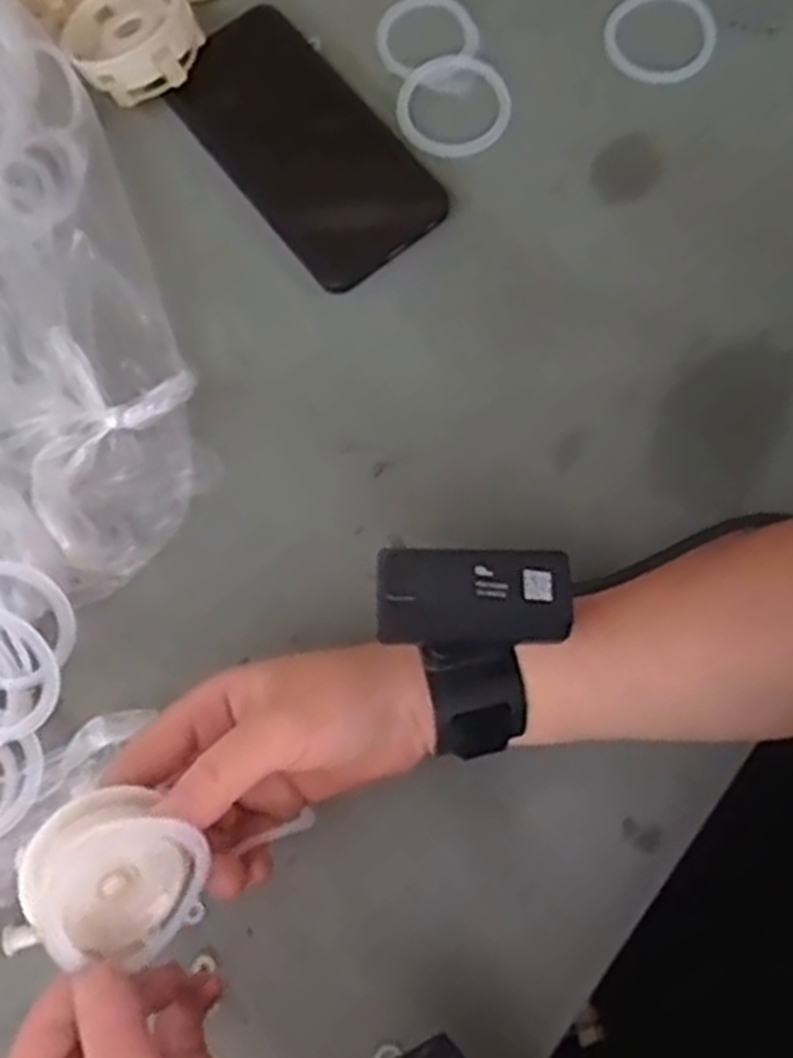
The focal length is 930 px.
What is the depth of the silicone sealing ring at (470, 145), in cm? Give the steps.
Opposite edges: (395, 106), (512, 106)
True size ≈ 6.1 cm
Size in pixels = 512 − 395 = 117 px
Distance = focal length × true size ÷ size in pixels = 930 × 6.1 ÷ 117 = 48.5 cm
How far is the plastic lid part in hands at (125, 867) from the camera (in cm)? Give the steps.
Opposite edges: (16, 877), (208, 877)
True size ≈ 6.3 cm
Size in pixels = 208 − 16 = 192 px
Distance = focal length × true size ÷ size in pixels = 930 × 6.3 ÷ 192 = 30.5 cm
